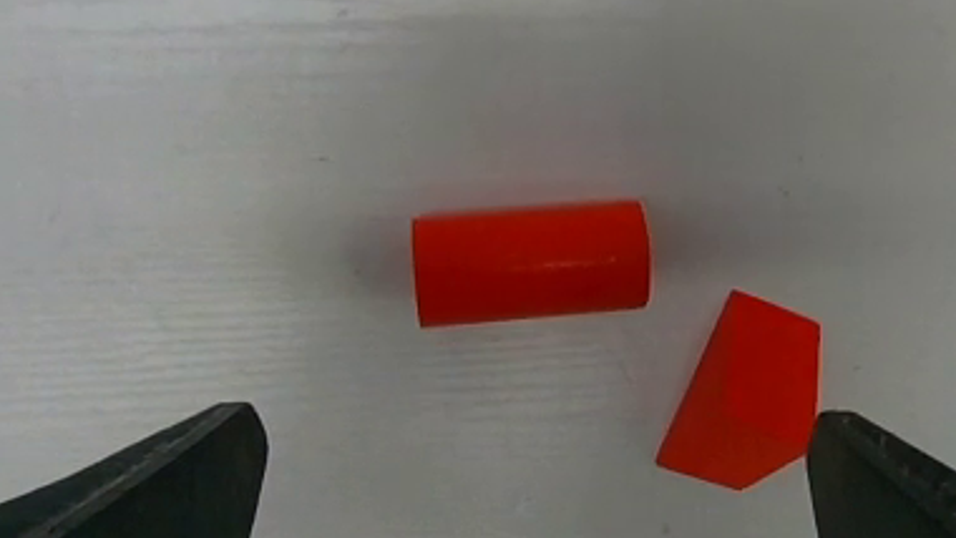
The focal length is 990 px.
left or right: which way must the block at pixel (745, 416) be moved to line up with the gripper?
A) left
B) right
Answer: A
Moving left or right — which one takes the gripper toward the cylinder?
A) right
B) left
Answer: B
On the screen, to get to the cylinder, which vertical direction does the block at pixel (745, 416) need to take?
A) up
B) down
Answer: A
